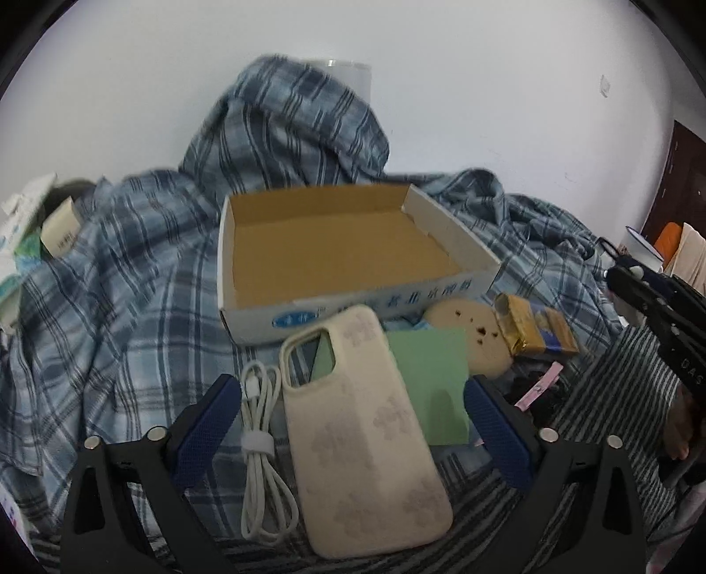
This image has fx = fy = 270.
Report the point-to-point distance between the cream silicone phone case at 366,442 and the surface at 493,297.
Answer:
around 0.206 m
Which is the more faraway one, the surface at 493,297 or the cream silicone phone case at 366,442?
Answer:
the surface at 493,297
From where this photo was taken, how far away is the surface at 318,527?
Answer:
around 0.101 m
